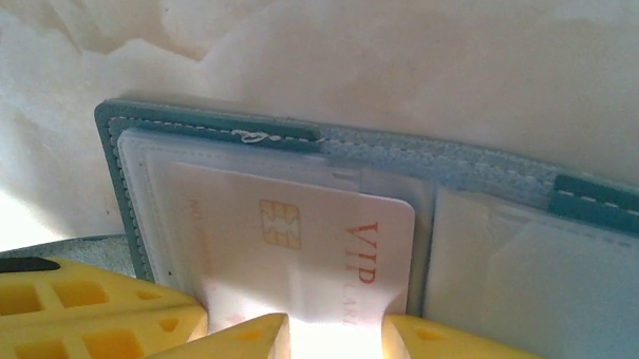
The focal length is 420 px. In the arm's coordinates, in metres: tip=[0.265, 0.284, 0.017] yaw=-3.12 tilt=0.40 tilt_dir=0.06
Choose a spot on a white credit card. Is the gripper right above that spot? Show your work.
White credit card: at (318, 254)
Spot straight below the gripper: (342, 329)
Error right in the picture: about -0.006 m
Error up in the picture: about 0.019 m
Picture right, in the arm's axes = (cos(yaw), sin(yaw)) = (cos(-3.12), sin(-3.12)) = (-1.000, -0.022)
Picture up, in the arm's axes = (-sin(yaw), cos(yaw)) = (0.022, -1.000)
Move = error right * picture right + error up * picture up = -0.006 * (-1.000, -0.022) + 0.019 * (0.022, -1.000) = (0.006, -0.019) m
New position = tip + move = (0.265, 0.284) + (0.006, -0.019) = (0.271, 0.265) m
Length of the move = sqrt(0.006^2 + (-0.019)^2) = 0.01992 m
Lined up (within 0.02 m)? 0.01992 < 0.02, so yes
